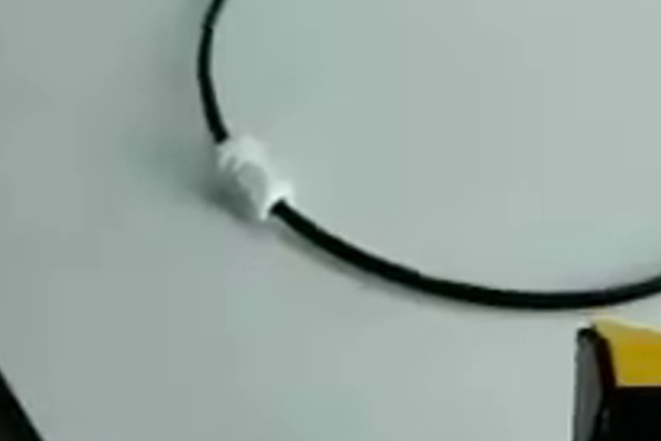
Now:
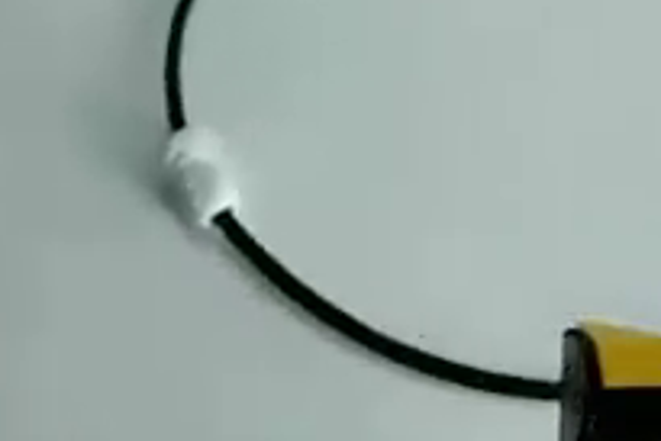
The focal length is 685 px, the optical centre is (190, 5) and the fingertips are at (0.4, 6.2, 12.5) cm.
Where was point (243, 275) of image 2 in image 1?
[303, 253]
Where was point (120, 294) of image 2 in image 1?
[196, 289]
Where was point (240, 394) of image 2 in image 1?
[320, 354]
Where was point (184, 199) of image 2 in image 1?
[241, 199]
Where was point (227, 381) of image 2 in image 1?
[307, 346]
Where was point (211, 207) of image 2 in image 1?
[266, 201]
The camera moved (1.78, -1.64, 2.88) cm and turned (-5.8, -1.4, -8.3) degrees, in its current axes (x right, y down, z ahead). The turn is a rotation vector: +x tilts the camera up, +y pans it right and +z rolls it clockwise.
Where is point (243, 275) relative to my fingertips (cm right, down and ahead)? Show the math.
Same point in image 1: (303, 253)
Lens distortion: large, but it mostly cancels out here
Without the rotation = (303, 253) rotated by (5.8, 1.4, 8.3) degrees = (285, 192)
Disparity in y = 192 - 275 = -83 px
Pixels from centre = 192 - 5 = 187 px
Depth = (focal length × move down - pixels from centre × move ahead) / disparity = (685 × (-1.64) - 187 × 2.88) / (-83) = (-1123.4 - 538.56) / (-83) = -1661.96 / (-83) = 20.0 cm
Right of the camera ≈ 1.6 cm
Down from the camera ≈ 8.4 cm
From the fingertips = (right, down, depth) - fingertips = (1.6, 8.4, 20.0) - (0.4, 6.2, 12.5) = (1.2, 2.2, 7.5) cm
Is that point where the fingertips would close? no
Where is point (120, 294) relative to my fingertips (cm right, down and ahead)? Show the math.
Same point in image 1: (196, 289)
Lens distortion: large, but it mostly cancels out here
Without the rotation = (196, 289) rotated by (5.8, 1.4, 8.3) degrees = (177, 210)
Disparity in y = 210 - 294 = -84 px
Pixels from centre = 210 - 5 = 205 px
Depth = (focal length × move down - pixels from centre × move ahead) / disparity = (685 × (-1.64) - 205 × 2.88) / (-84) = (-1123.4 - 590.4) / (-84) = -1713.8 / (-84) = 20.4 cm
Right of the camera ≈ -2.2 cm
Down from the camera ≈ 9.2 cm
From the fingertips = (right, down, depth) - fingertips = (-2.2, 9.2, 20.4) - (0.4, 6.2, 12.5) = (-2.6, 3.0, 7.9) cm
Is that point where the fingertips would close? no
